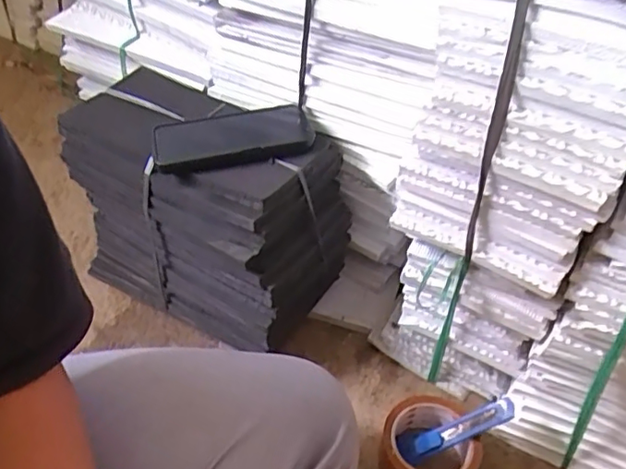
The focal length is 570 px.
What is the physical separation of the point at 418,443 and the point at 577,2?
1.416 ft

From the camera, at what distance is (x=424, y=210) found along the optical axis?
1.673 feet

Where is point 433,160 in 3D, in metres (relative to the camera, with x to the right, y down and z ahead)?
(0.099, -0.061, 0.470)

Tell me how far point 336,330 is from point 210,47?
0.369 meters

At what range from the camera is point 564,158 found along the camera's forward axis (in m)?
0.411

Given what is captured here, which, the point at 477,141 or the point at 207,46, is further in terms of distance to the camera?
the point at 207,46

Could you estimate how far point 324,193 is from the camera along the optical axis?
2.023ft

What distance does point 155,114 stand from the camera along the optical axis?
2.008 ft

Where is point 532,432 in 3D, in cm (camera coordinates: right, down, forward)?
(22.8, 20.6, 59.6)

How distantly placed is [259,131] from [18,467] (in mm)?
438

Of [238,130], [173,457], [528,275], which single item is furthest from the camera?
[238,130]

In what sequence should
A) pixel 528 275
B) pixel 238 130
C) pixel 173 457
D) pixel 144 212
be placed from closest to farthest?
pixel 173 457 < pixel 528 275 < pixel 144 212 < pixel 238 130

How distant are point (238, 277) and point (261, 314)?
0.047 metres

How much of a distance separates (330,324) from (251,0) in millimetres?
384

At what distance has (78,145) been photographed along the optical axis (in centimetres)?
61.1

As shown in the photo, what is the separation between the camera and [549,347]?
0.530m

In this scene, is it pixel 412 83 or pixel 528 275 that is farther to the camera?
pixel 412 83

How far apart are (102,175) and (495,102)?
0.410 m

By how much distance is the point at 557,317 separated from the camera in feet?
1.716

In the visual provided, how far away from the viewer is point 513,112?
0.416m

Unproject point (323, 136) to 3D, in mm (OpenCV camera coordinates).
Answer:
(12, -107, 623)

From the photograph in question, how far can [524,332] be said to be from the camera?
0.543 meters

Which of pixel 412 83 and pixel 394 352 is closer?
pixel 412 83
